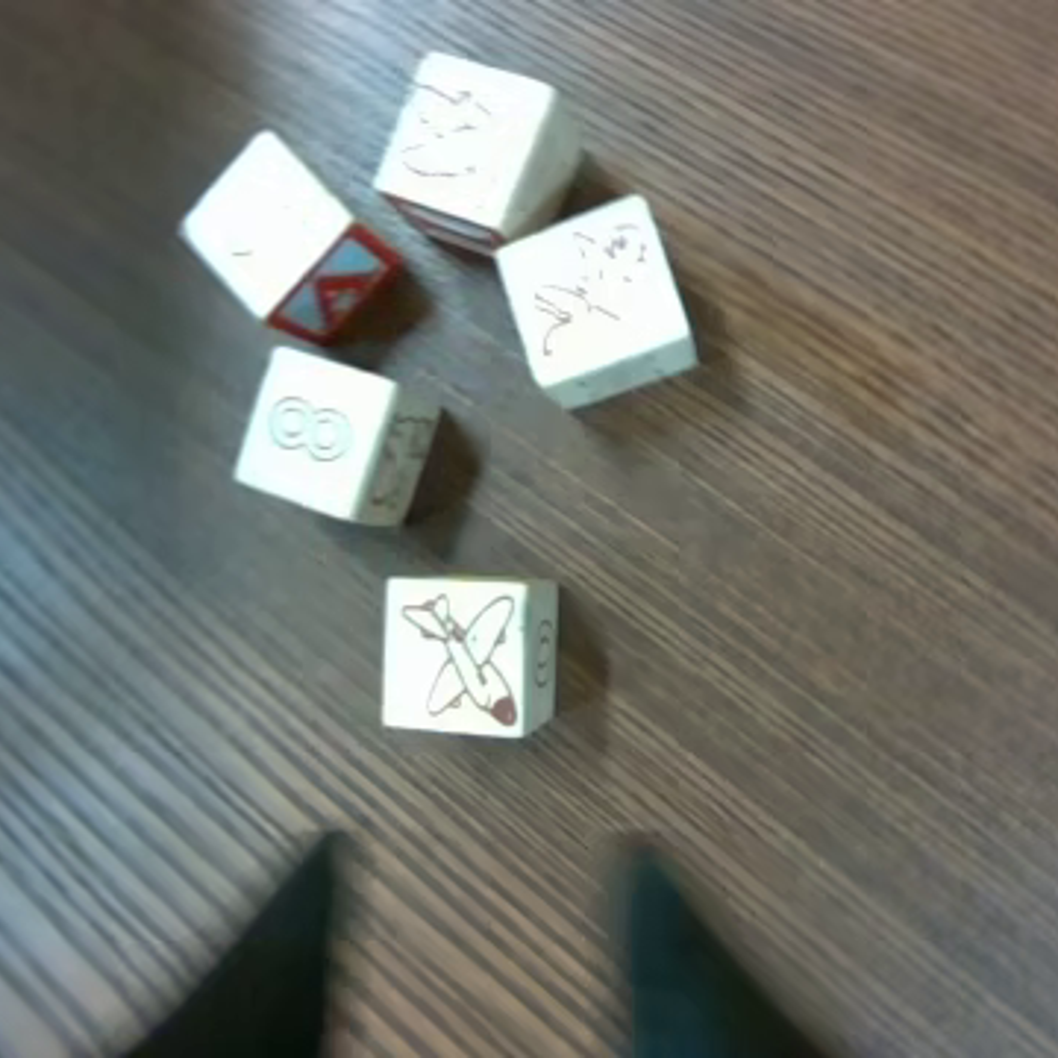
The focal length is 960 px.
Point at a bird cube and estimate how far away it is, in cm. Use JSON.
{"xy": [468, 665], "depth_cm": 18.5}
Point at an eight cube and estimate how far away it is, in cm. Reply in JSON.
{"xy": [336, 442], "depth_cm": 19.3}
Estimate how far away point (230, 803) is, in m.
0.231
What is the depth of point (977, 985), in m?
0.187
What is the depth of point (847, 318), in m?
0.197
